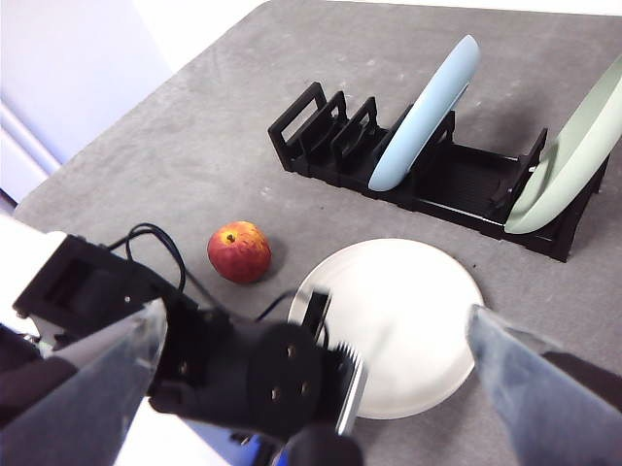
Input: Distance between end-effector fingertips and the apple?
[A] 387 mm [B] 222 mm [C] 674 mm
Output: A
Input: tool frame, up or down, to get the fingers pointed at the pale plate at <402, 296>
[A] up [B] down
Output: B
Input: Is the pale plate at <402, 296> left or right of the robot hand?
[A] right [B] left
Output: A
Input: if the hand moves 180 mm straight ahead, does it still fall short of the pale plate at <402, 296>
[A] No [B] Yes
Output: B
